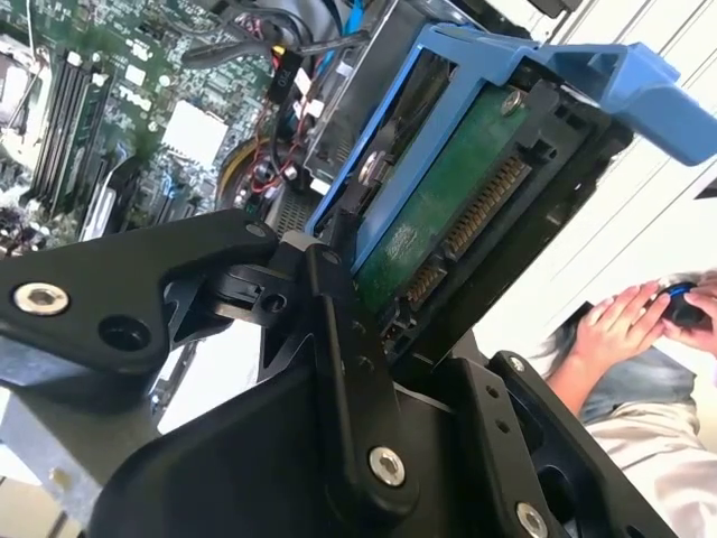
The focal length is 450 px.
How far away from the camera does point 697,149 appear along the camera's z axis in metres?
0.076

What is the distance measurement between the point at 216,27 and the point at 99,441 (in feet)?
1.154

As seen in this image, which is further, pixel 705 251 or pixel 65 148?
pixel 705 251

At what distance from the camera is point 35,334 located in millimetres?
61

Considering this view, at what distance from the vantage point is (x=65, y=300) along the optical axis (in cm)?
6.7

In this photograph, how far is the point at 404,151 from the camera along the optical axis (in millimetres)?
147

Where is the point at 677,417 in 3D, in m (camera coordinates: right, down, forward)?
(0.520, 0.244, 0.712)

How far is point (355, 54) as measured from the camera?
27.8 centimetres

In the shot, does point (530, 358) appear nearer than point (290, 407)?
No

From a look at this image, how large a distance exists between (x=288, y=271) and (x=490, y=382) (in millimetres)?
56

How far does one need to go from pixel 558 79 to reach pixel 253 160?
279 mm

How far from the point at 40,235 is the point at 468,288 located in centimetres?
47.2

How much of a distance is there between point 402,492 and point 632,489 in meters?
0.060

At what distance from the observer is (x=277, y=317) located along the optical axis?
112mm

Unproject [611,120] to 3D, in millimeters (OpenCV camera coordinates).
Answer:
(46, -27, 80)

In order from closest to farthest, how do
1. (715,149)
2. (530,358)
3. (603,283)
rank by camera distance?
(715,149)
(603,283)
(530,358)

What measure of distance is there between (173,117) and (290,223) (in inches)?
5.89

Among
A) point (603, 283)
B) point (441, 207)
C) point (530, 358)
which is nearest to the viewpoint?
point (441, 207)

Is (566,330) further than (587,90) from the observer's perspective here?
Yes

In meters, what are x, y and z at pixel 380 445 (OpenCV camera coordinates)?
(0.004, 0.028, 0.069)

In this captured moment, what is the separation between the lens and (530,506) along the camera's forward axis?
0.241 ft

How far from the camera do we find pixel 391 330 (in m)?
0.112

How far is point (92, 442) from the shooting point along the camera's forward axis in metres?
0.063
